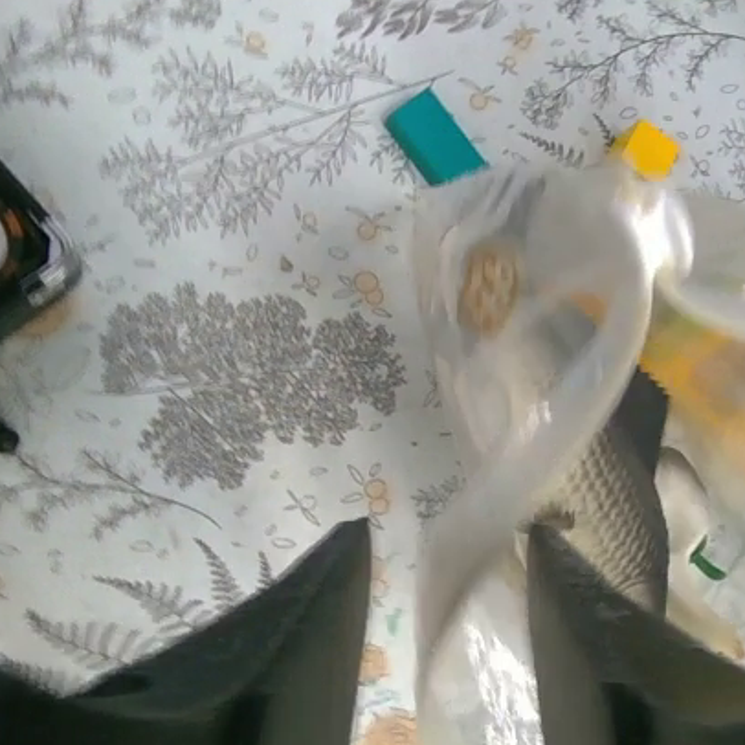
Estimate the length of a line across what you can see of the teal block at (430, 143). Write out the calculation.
True size ≈ 2.9 cm
Endpoints: (409, 159), (458, 123)
Apparent size = √((458 − 409)² + (159 − 123)²) = 61 px
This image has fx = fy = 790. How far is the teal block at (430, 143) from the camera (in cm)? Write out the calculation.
Distance from the camera = focal length × true size ÷ apparent size = 790 × 2.9 ÷ 61 = 37.6 cm
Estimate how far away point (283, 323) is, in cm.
35.6
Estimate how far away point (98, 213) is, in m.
0.33
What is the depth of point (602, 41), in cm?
40.8
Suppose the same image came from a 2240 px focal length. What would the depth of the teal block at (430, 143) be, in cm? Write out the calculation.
Distance from the camera = focal length × true size ÷ apparent size = 2240 × 2.9 ÷ 61 = 106.5 cm
